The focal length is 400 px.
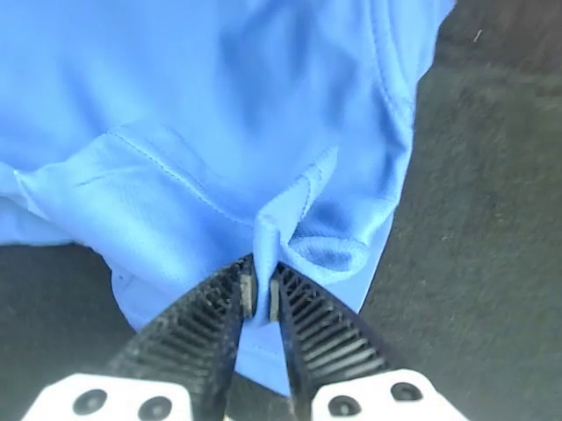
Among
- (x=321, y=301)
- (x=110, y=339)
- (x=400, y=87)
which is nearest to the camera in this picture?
(x=321, y=301)

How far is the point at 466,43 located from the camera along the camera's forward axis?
17.9cm

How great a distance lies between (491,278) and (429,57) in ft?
0.385

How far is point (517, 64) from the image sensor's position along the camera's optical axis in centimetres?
18.2

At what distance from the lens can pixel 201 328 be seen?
9.6 centimetres

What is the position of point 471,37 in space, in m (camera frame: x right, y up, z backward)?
(0.087, 0.075, -0.179)

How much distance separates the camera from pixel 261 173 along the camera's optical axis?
18.1 centimetres

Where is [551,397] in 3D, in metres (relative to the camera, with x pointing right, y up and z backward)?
(0.160, -0.113, -0.231)

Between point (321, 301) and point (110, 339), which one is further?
point (110, 339)

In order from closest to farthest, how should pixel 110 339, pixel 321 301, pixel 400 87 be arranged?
1. pixel 321 301
2. pixel 400 87
3. pixel 110 339

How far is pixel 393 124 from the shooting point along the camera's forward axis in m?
0.171

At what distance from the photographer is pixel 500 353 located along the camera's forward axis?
0.726ft

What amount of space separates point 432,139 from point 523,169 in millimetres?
49

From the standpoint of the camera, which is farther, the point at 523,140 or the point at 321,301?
the point at 523,140

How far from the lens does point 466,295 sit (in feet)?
0.693

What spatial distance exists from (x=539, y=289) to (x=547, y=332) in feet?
0.092

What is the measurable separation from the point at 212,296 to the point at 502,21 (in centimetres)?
17.3

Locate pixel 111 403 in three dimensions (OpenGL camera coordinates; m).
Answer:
(-0.029, -0.036, -0.072)

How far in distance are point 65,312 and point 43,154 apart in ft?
0.282

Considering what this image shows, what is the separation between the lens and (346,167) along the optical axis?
0.179 meters

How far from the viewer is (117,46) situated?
16.9cm

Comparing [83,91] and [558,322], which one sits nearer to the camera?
[83,91]

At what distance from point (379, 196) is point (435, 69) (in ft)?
0.207
